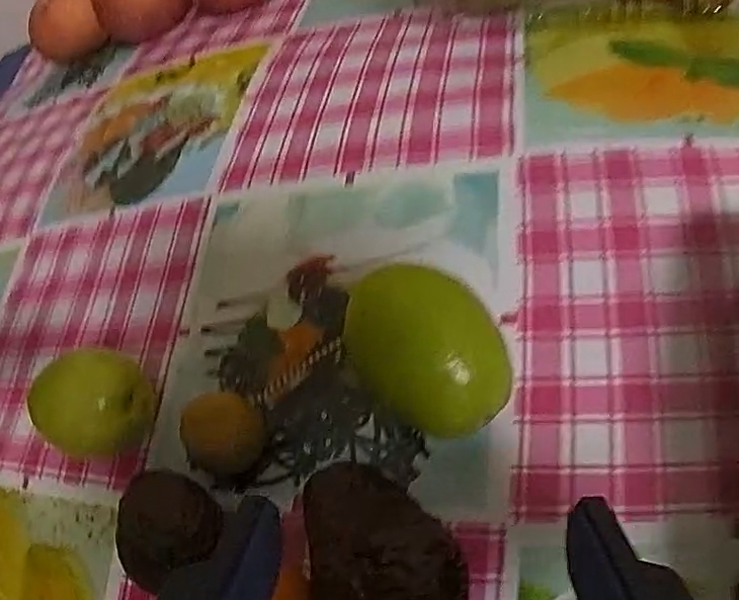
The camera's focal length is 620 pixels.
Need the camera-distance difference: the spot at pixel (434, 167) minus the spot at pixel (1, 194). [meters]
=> Approximately -0.111m
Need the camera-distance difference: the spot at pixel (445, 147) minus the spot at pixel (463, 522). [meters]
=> Approximately 0.067m
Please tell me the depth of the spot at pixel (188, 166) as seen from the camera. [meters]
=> Approximately 0.272m
